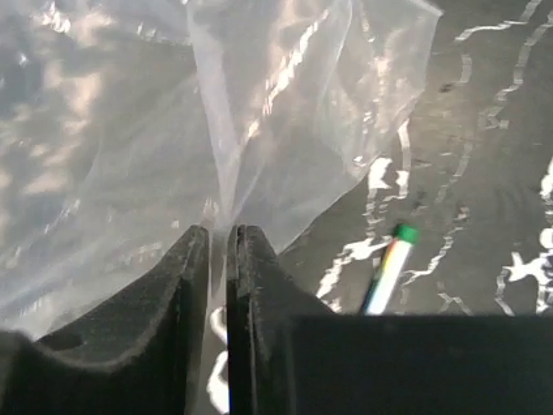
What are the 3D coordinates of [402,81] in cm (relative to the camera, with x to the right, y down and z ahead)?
(6.1, -6.2, 27.7)

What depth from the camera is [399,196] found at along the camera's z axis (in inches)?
11.22

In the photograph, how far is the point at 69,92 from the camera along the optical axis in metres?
0.27

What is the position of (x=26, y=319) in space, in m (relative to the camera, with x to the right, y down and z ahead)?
(-0.124, 0.055, 0.277)

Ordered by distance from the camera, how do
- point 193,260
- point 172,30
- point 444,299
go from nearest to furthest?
point 193,260
point 172,30
point 444,299

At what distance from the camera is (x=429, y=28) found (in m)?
0.27

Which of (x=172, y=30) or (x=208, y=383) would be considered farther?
(x=208, y=383)

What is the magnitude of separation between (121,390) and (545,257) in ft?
0.91

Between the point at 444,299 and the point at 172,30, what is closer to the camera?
the point at 172,30

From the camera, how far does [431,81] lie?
0.911 ft

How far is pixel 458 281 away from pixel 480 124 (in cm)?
7.9

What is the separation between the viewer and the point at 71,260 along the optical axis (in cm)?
27.6

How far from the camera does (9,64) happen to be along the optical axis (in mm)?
267

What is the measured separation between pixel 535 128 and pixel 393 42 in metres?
0.08

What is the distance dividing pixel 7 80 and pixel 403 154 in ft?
0.65

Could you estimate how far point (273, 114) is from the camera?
27.3 cm

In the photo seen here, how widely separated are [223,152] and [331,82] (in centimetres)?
6.2

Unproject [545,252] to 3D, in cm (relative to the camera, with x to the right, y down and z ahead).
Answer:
(13.4, 2.2, 28.9)

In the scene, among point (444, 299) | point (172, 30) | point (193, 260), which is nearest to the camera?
point (193, 260)

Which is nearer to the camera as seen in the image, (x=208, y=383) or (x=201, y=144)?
(x=201, y=144)

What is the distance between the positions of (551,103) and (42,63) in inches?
9.85

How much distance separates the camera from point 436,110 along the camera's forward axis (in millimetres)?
280

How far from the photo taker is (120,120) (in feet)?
0.89
